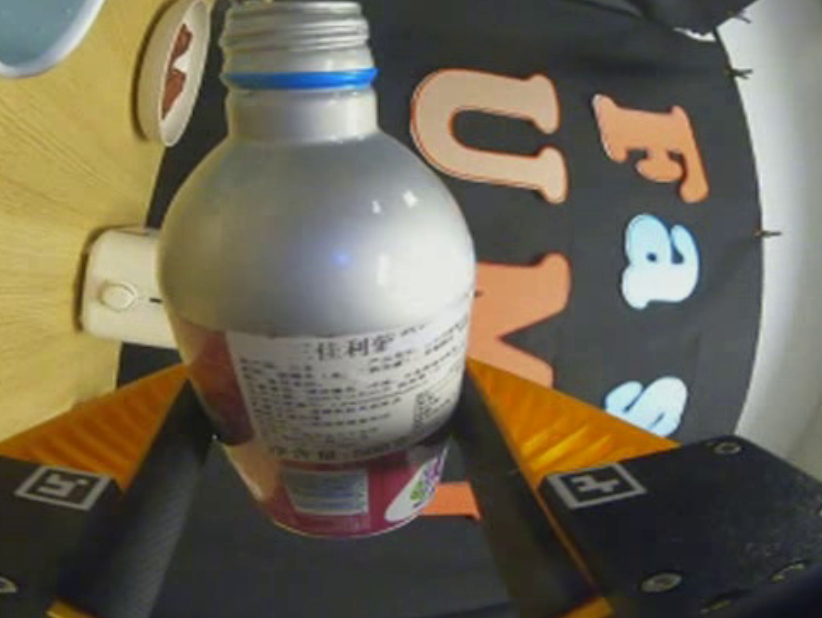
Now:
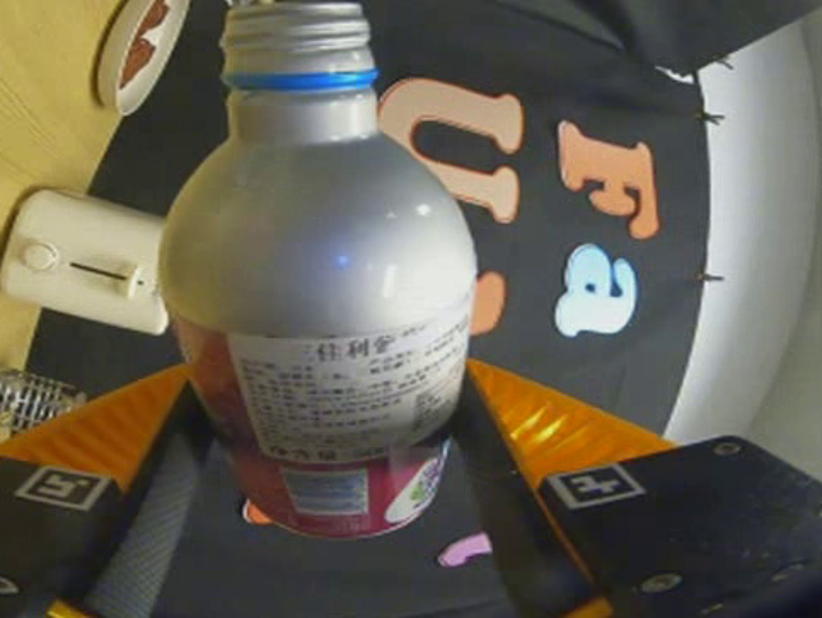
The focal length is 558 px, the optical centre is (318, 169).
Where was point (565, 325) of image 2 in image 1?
[633, 297]
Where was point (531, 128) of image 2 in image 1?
[566, 105]
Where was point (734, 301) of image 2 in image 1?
[795, 255]
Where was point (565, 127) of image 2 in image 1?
[599, 100]
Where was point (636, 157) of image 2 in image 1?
[674, 122]
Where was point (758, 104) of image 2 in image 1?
[781, 55]
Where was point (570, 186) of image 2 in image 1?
[615, 159]
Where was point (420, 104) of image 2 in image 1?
[454, 95]
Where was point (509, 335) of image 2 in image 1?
[578, 313]
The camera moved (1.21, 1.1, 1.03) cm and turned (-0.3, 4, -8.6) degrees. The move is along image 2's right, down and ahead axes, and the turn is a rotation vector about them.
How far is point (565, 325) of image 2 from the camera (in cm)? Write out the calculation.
In image 1: (633, 297)
Lens distortion: too large to triangulate
Estimated depth ≈ 94.3 cm
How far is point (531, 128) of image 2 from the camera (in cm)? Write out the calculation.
In image 1: (566, 105)
Lens distortion: too large to triangulate
Estimated depth ≈ 102.4 cm
